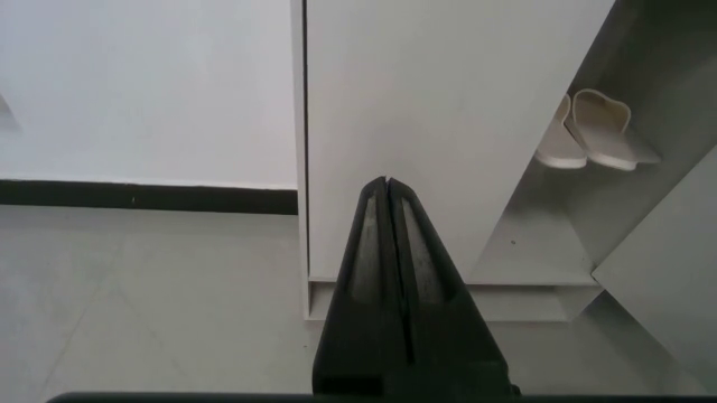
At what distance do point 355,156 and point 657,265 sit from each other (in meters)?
0.35

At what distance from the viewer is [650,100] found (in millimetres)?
404

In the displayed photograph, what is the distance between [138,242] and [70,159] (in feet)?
0.52

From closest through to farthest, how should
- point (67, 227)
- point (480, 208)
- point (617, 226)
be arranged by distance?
point (480, 208), point (617, 226), point (67, 227)

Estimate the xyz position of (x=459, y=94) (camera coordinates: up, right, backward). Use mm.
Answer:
(77, 72, -256)

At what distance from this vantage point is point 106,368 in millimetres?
438

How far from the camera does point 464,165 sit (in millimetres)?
302

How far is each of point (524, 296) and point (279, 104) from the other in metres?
0.45

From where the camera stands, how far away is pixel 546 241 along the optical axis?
1.650ft

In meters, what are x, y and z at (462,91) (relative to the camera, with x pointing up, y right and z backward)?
(0.079, 0.073, -0.254)

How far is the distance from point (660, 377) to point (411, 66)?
55.7cm

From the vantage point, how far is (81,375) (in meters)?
0.43

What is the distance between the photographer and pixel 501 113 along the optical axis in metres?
0.27

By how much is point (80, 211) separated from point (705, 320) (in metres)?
0.84

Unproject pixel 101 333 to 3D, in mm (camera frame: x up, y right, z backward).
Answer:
(-165, -329, -467)

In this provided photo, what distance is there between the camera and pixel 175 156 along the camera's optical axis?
547mm

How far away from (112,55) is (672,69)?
633 mm

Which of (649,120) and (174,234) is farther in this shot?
(174,234)

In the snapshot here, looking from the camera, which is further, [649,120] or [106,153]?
[106,153]

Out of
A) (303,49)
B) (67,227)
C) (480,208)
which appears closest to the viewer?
(303,49)

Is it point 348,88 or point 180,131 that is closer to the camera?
point 348,88

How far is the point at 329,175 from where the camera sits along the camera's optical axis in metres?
0.30

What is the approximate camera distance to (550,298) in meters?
0.55
